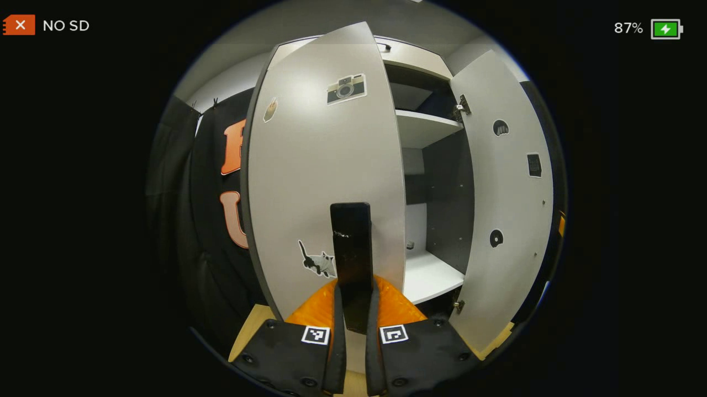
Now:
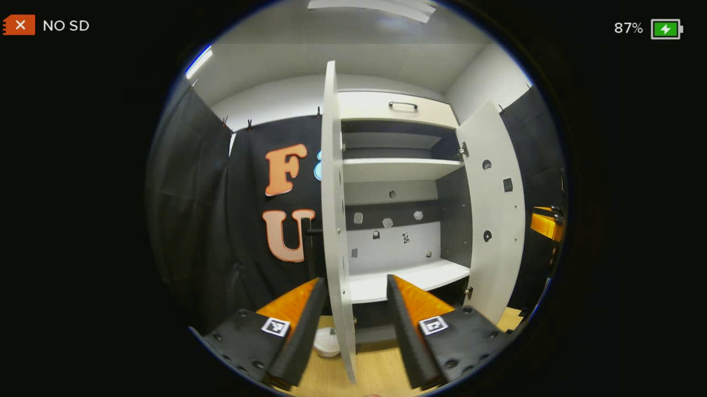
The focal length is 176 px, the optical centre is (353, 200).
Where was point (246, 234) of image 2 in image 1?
[209, 221]
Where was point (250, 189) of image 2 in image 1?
[210, 171]
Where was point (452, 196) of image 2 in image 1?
[445, 172]
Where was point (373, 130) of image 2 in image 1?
hidden
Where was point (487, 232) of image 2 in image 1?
[496, 233]
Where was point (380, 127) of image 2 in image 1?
hidden
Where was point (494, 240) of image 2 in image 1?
[505, 248]
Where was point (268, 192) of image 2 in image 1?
[224, 171]
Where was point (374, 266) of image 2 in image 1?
hidden
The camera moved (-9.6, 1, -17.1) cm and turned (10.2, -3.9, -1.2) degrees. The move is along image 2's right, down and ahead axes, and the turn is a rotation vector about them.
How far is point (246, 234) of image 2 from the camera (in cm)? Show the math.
Same point in image 1: (209, 221)
Lens distortion: too large to triangulate
Depth by eye ≈ 92.4 cm
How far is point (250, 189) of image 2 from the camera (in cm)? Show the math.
Same point in image 1: (210, 171)
Lens distortion: too large to triangulate
Depth by eye ≈ 96.9 cm
